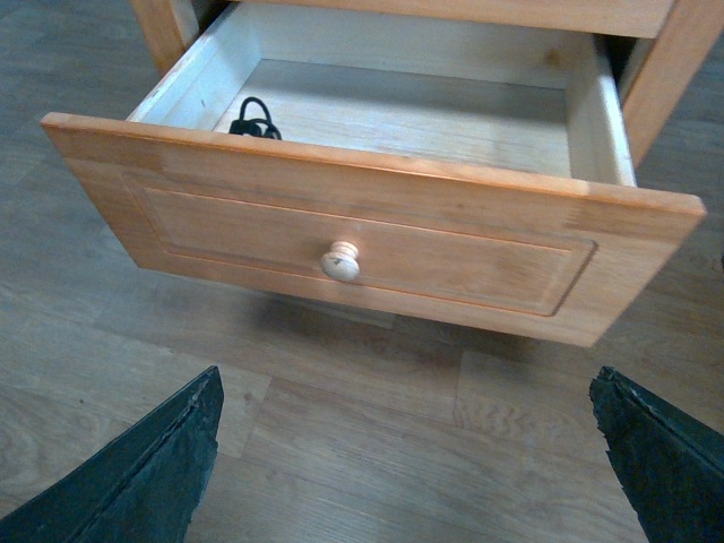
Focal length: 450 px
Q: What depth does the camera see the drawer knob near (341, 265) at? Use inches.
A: roughly 11.1 in
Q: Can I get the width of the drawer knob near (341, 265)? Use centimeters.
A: roughly 2.2 cm
